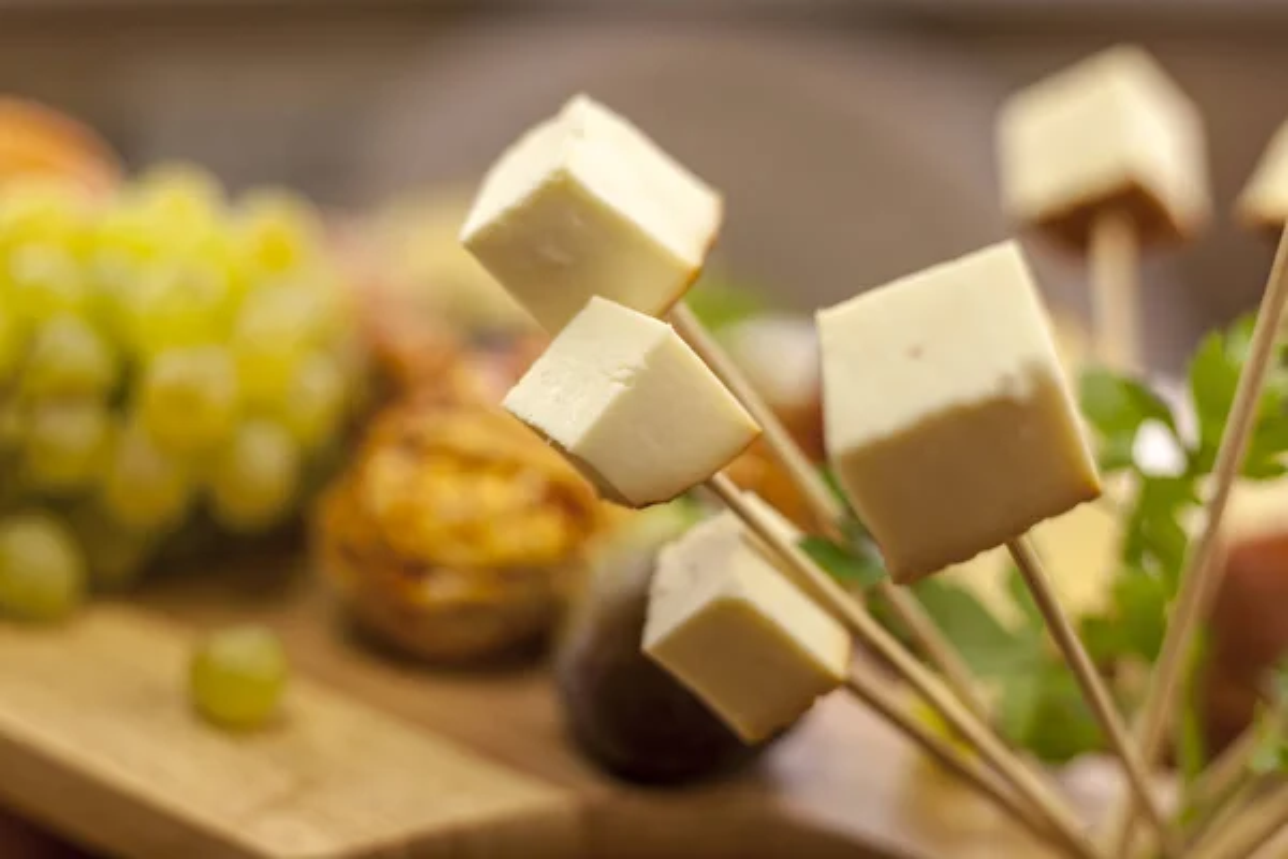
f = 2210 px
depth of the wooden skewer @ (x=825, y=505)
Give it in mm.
245 millimetres or so.

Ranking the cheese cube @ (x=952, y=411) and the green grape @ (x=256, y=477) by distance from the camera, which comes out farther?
The green grape, by depth.

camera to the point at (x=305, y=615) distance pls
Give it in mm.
The depth is 326 millimetres.

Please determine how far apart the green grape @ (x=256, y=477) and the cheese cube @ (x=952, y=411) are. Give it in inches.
About 5.5 inches.

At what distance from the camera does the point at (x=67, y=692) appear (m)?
Close to 0.288 metres.

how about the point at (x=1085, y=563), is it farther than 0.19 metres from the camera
Yes.

